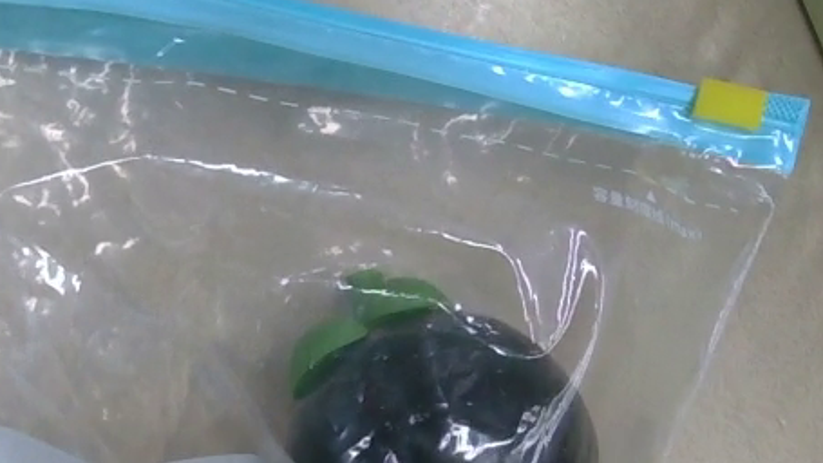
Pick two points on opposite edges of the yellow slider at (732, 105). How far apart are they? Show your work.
True size ≈ 1.4 cm
Opposite edges: (694, 97), (763, 112)
Apparent size = sqrt((763 - 694)^2 + (112 - 97)^2) = 71 px
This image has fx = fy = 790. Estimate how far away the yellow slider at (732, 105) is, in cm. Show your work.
Depth = focal length * true size / apparent size = 790 * 1.4 / 71 = 15.6 cm
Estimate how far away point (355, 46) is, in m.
0.15
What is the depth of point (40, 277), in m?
0.18
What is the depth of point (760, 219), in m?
0.21
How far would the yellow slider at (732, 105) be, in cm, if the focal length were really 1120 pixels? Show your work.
Depth = focal length * true size / apparent size = 1120 * 1.4 / 71 = 22.1 cm
